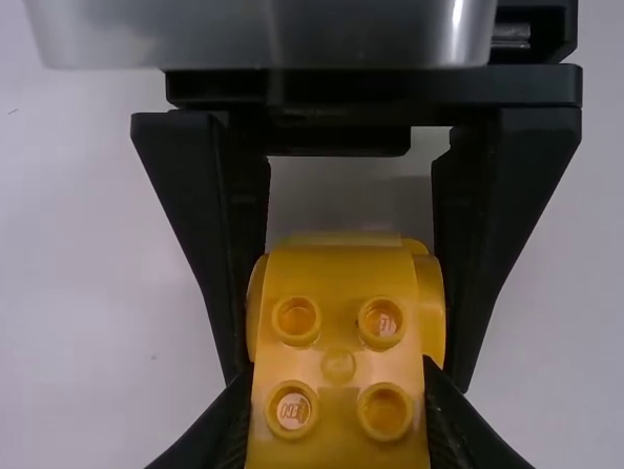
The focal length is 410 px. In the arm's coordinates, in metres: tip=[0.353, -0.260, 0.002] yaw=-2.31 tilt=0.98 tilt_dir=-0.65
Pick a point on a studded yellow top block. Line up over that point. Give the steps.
Studded yellow top block: at (345, 309)
Where the gripper would land: (336, 383)
Error right in the picture ≈ 0.005 m
Error up in the picture ≈ 0.010 m
Picture right, in the arm's axes = (cos(yaw), sin(yaw)) = (cos(-2.31), sin(-2.31)) = (-0.674, -0.739)
Picture up, in the arm's axes = (-sin(yaw), cos(yaw)) = (0.739, -0.674)
Move = error right · picture right + error up · picture up = 0.005 · (-0.674, -0.739) + 0.010 · (0.739, -0.674) = (0.004, -0.010) m
New position = tip + move = (0.353, -0.260) + (0.004, -0.010) = (0.357, -0.270) m
Length of the move = √(0.004² + (-0.010)²) = 0.011 m
Lined up before the move (within 0.02 m)? 0.011 < 0.02, so yes
